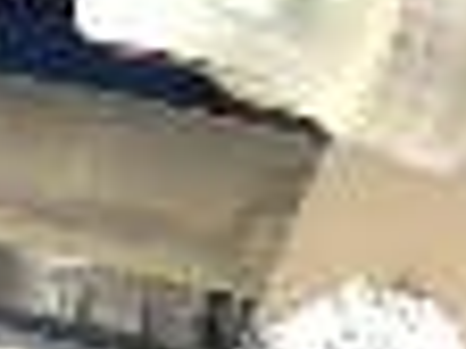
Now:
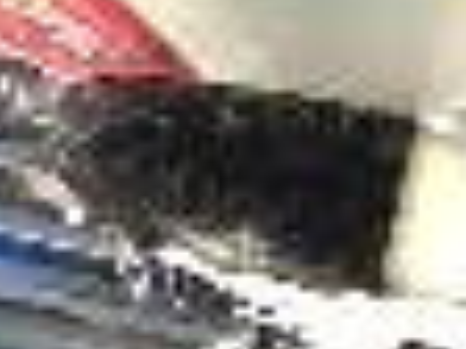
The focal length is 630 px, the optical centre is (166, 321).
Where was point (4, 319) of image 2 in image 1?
out of view
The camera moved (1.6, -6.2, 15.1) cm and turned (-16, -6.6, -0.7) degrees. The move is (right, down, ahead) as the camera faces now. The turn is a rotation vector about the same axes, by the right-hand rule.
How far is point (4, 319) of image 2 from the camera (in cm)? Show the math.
Same point in image 1: out of view, so can't triangulate
Depth: about 571.3 cm
